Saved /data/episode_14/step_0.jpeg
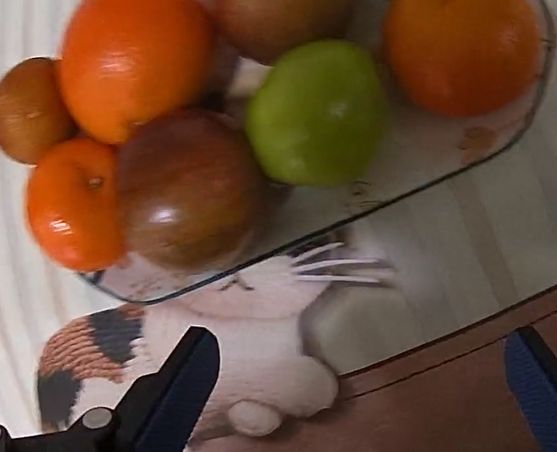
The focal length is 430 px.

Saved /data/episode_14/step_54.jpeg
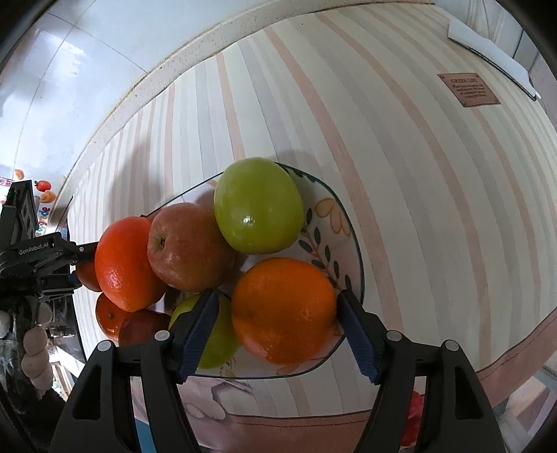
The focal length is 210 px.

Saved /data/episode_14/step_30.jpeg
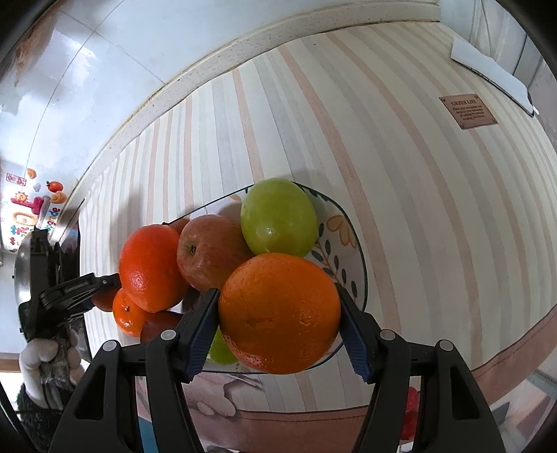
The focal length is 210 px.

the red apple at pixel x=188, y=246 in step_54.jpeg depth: 11.8 cm.
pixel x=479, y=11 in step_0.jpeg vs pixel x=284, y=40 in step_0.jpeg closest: Pixel x=479, y=11 in step_0.jpeg.
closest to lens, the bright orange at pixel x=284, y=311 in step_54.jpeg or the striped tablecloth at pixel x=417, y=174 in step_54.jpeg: The bright orange.
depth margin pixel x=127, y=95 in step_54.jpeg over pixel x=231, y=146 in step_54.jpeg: 5.4 cm.
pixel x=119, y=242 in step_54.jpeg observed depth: 13.6 cm.
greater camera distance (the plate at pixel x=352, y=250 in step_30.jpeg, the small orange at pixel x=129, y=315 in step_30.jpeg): The small orange.
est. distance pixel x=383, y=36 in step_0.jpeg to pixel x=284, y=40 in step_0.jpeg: 3.9 cm.
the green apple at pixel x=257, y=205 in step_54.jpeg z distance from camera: 11.1 cm.
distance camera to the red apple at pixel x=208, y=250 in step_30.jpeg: 13.9 cm.
